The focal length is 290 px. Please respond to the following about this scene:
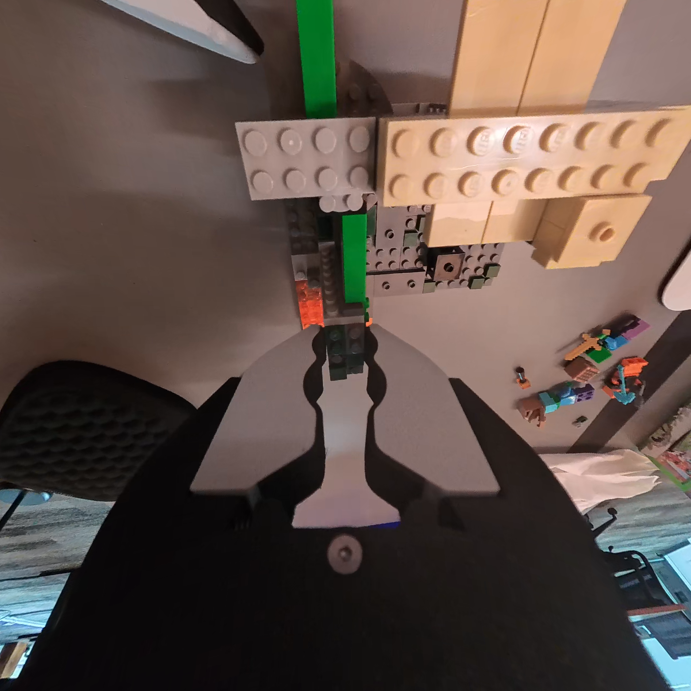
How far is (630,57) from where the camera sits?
0.13 meters

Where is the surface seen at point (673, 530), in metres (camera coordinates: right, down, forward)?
(4.074, 2.295, 3.661)

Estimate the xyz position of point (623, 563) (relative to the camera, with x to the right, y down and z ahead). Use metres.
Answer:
(2.352, 1.846, 2.493)

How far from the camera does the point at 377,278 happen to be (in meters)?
0.18

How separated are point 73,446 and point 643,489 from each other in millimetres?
653

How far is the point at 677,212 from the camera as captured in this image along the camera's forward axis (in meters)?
0.18

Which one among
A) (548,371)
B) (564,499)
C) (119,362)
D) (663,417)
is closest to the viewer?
(564,499)

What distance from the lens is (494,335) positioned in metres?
0.23

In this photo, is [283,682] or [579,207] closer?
[283,682]

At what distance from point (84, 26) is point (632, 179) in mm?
186

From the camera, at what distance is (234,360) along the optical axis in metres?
0.22

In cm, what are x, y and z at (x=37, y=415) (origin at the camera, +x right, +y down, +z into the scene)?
(-21.9, 5.0, 20.9)

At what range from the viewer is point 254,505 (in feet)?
0.20

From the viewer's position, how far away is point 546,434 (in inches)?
13.56

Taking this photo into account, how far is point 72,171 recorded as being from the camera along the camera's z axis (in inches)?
5.37

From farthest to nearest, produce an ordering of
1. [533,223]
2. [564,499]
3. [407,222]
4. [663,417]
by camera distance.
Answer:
[663,417] → [407,222] → [533,223] → [564,499]

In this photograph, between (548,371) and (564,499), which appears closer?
(564,499)

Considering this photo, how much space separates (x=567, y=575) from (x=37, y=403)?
0.957ft

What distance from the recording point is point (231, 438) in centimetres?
7.4

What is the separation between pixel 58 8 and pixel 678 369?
1.596 feet

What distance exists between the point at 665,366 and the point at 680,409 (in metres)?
0.10

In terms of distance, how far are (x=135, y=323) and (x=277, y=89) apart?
15.9cm

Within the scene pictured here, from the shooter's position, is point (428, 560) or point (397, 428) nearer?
point (428, 560)
